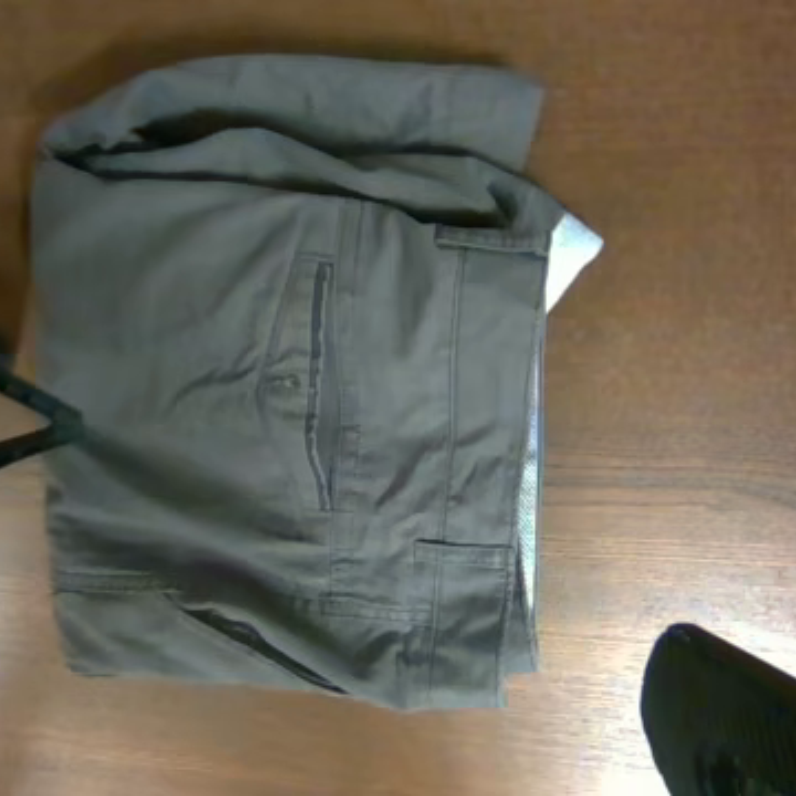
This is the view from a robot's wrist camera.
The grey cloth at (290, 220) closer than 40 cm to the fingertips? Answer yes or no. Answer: yes
